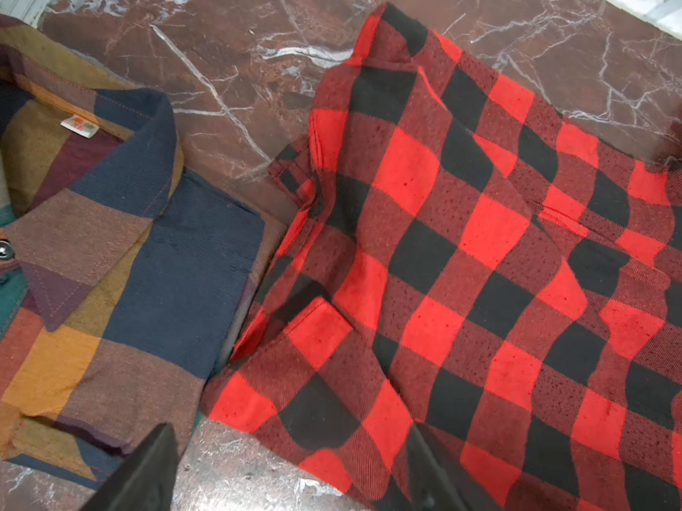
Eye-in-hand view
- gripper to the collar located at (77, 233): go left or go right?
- left
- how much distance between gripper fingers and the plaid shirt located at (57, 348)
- ~18.1cm
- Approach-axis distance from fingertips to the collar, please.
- ~13.3cm
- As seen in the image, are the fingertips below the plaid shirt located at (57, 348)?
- yes
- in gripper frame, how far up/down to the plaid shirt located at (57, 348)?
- down by 5.3cm
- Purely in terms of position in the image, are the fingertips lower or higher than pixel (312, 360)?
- lower
